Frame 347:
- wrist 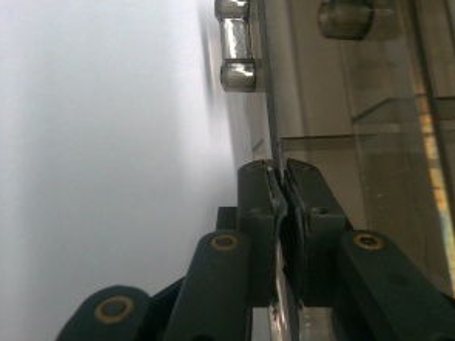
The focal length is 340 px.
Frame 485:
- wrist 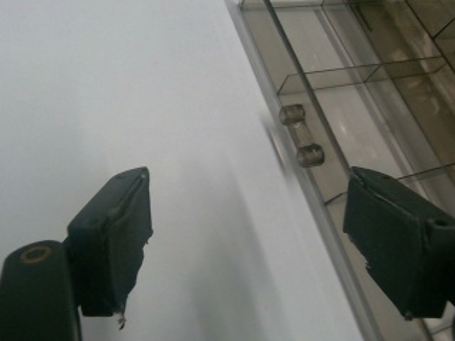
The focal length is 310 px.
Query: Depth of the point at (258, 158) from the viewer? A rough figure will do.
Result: Its depth is about 17 cm.
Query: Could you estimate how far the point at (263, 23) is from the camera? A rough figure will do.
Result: Somewhere near 21 cm.
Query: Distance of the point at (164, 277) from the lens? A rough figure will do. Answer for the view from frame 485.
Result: 14 cm or so.
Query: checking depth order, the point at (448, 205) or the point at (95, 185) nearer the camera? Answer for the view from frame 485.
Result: The point at (95, 185) is closest.
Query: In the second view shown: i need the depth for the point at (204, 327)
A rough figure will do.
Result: It's 13 cm away.
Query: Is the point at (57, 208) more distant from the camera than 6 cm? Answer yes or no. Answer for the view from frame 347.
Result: yes
